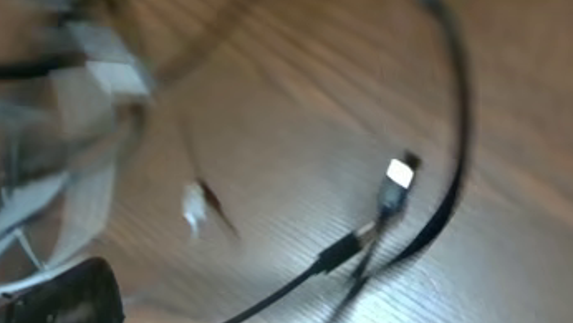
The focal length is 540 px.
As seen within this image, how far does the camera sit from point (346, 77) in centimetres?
35.8

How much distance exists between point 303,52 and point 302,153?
71 millimetres

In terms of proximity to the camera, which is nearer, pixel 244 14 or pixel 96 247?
pixel 244 14

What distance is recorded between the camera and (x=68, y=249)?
507 mm

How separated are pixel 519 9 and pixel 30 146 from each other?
437 millimetres

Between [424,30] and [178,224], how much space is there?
0.242m

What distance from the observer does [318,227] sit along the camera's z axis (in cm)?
37.7

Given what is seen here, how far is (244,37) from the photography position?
15.67 inches

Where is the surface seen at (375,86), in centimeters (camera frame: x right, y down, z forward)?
(5.9, -4.9, 34.8)

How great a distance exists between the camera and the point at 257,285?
40.7 cm

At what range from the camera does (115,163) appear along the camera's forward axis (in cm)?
47.2

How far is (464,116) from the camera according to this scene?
31.9 cm

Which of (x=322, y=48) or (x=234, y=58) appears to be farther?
(x=234, y=58)

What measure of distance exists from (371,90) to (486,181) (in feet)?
0.309

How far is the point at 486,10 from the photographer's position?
30.6 cm

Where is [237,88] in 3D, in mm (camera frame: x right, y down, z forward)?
(-35, -54, 404)

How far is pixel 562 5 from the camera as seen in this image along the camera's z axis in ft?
0.930

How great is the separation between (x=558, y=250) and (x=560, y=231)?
0.012m

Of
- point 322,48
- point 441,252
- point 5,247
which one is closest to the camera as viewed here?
point 441,252

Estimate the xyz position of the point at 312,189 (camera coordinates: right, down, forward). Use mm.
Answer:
(19, 19, 378)

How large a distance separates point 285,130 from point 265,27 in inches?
2.98

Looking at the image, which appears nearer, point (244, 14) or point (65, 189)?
point (244, 14)

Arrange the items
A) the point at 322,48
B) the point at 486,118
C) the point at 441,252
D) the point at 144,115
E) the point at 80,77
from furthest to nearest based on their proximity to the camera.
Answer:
the point at 80,77 > the point at 144,115 > the point at 322,48 > the point at 441,252 > the point at 486,118
